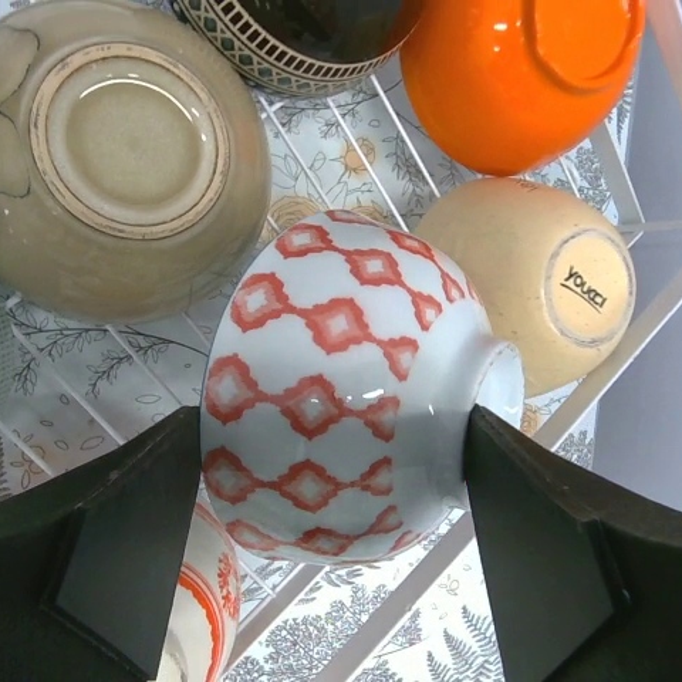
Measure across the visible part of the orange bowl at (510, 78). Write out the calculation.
Physical size ≈ 9.6 cm
Edge pixels: (407, 88), (623, 88)
Apparent size = 623 - 407 = 216 px
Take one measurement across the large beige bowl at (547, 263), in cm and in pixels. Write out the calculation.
Physical size ≈ 9.6 cm
Edge pixels: (481, 180), (604, 359)
Apparent size = √((604 - 481)² + (359 - 180)²) = 217 px
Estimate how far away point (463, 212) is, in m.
0.238
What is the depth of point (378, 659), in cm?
34.8
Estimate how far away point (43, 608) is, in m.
0.070
